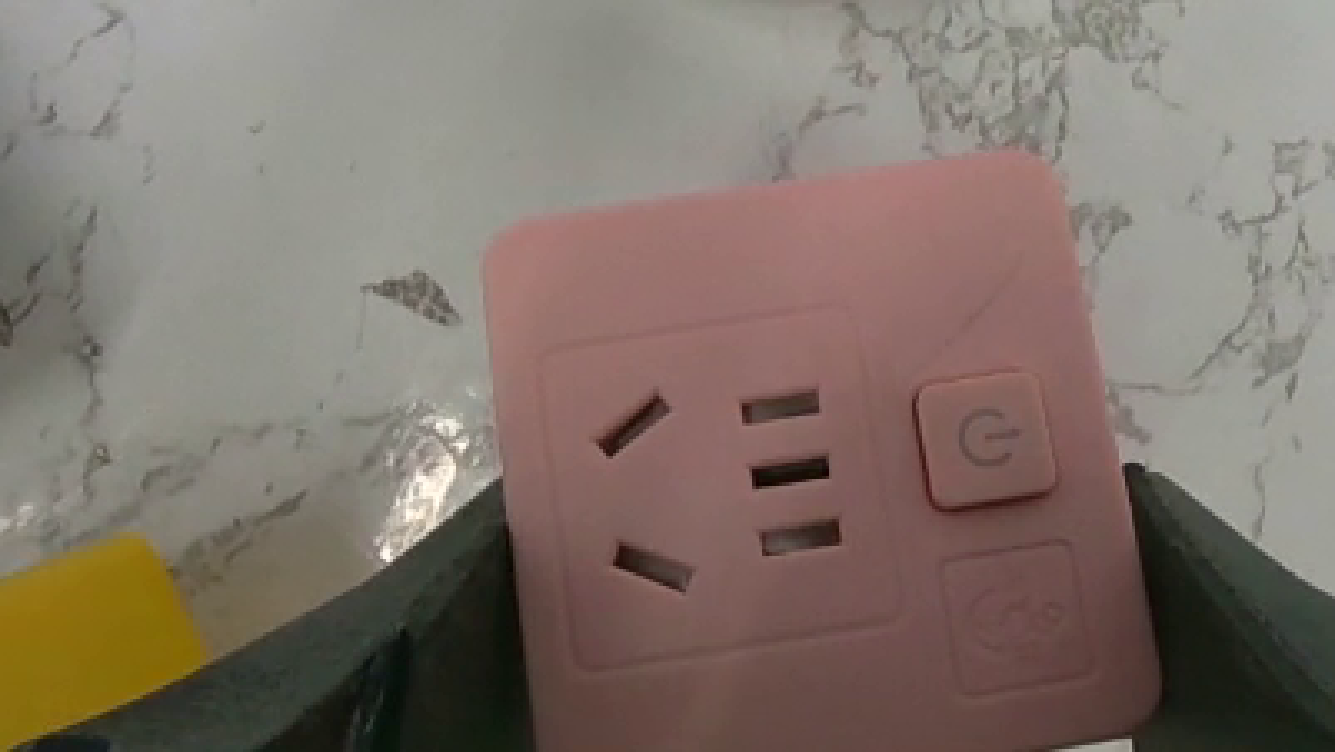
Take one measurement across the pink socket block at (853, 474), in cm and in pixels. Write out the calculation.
True size ≈ 5.7 cm
Edge pixels: (515, 532), (1109, 431)
Apparent size = √((1109 - 515)² + (532 - 431)²) = 603 px
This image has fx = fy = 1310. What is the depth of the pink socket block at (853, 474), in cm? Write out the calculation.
Depth = focal length · true size / apparent size = 1310 · 5.7 / 603 = 12.4 cm
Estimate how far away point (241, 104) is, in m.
0.198
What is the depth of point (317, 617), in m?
0.102
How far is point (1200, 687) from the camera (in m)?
0.114
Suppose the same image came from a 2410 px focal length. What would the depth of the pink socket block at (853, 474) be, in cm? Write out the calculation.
Depth = focal length · true size / apparent size = 2410 · 5.7 / 603 = 22.8 cm
